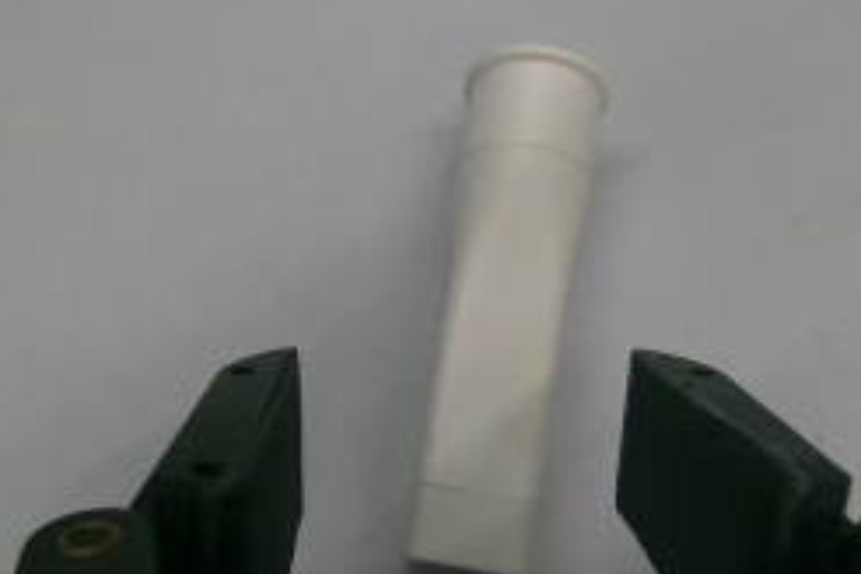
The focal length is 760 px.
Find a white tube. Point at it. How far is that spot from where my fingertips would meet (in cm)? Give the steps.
Where the fingertips would meet: at (477, 453), depth ≈ 11.4 cm
White tube: at (533, 89), depth ≈ 13.0 cm
Ahead = object depth - fingertip depth = 13.0 - 11.4 = 1.6 cm
Right of the fingertips ≈ 1.1 cm
Down from the fingertips ≈ -6.1 cm
Total distance = √(ahead² + right² + down²) = √(1.6² + 1.1² + (-6.1)²) = 6.4 cm
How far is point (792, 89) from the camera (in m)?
0.156
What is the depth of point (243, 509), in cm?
7.6
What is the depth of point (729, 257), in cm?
14.8
